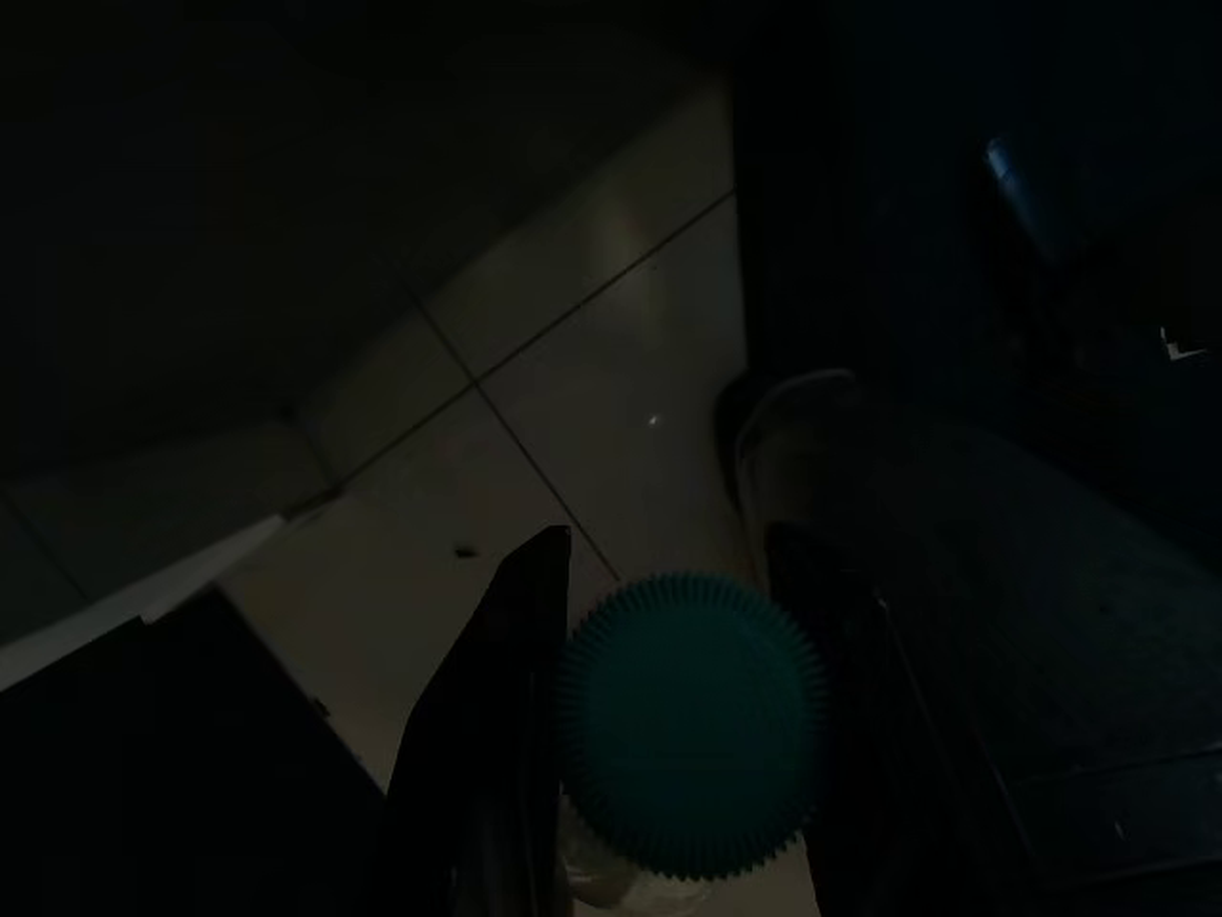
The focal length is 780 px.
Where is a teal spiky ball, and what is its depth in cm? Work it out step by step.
Position in the image: (694, 688)
Opposite edges: (692, 575), (692, 877)
Size in pixels = 877 − 575 = 302 px
Physical size ≈ 2.9 cm
Depth = focal length × physical size / size in pixels = 780 × 2.9 / 302 = 7.5 cm
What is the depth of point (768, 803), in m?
0.07
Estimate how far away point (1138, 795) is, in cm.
9.4
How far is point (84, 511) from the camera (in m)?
0.42
